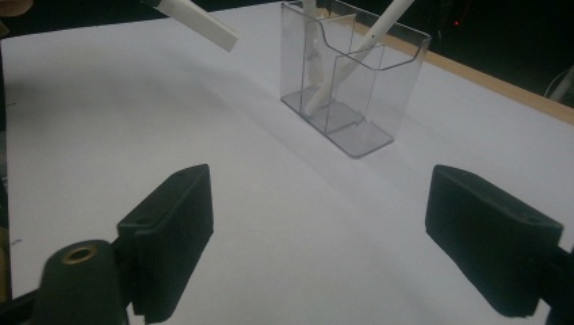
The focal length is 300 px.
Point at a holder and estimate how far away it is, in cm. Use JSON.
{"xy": [358, 115], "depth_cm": 24.0}
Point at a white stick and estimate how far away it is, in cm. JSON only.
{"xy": [381, 26], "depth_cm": 24.6}
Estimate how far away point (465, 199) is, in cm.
8.0
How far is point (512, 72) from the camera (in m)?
1.506
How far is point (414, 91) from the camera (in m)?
0.374
